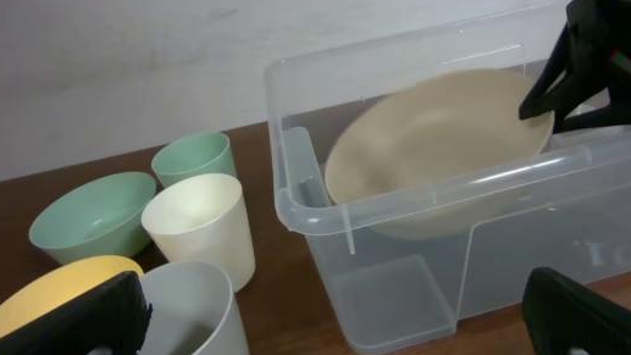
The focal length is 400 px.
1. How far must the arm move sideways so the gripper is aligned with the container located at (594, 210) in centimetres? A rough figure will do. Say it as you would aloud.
Fifteen centimetres to the right
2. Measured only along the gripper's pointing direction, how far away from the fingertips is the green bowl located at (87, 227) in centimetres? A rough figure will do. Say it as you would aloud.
Twenty-eight centimetres
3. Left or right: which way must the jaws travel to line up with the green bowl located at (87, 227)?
Left
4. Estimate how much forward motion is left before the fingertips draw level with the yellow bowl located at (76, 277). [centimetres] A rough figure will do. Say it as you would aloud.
Seventeen centimetres
